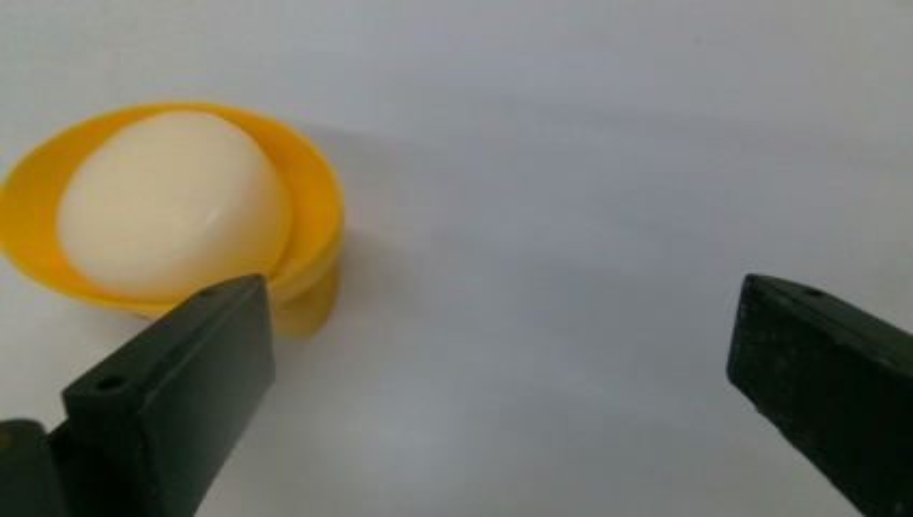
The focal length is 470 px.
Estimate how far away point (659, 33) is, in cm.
22.2
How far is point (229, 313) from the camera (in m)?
0.08
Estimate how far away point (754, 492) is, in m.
0.14
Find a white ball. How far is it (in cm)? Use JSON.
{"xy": [175, 210], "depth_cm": 13.6}
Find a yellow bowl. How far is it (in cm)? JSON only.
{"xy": [302, 276], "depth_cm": 14.9}
